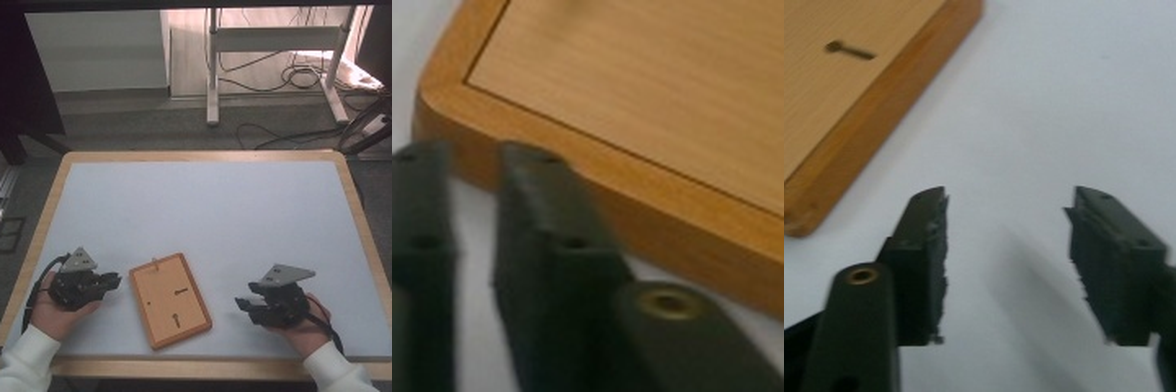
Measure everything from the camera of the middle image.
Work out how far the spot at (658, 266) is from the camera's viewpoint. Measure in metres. I'd estimate 0.145 metres.
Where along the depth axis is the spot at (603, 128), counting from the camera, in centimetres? Roughly 14.5 centimetres from the viewpoint.
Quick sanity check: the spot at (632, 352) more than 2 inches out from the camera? yes
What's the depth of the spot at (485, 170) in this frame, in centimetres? 14.0 centimetres from the camera.
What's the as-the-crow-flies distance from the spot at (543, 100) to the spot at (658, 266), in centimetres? Roughly 4.1 centimetres in a straight line.
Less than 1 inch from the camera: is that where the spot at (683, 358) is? no
